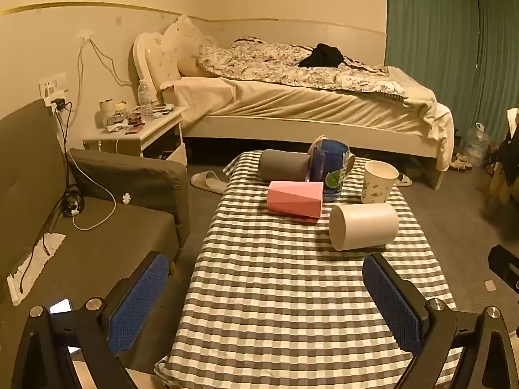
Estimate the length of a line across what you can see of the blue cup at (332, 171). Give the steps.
True size ≈ 7.6 cm
Edges: (310, 160), (345, 177)
Size in pixels = sqrt((345 - 310)^2 + (177 - 160)^2) = 39 px
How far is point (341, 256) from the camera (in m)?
0.346
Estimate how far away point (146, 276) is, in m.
0.087
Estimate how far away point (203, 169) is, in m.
1.539
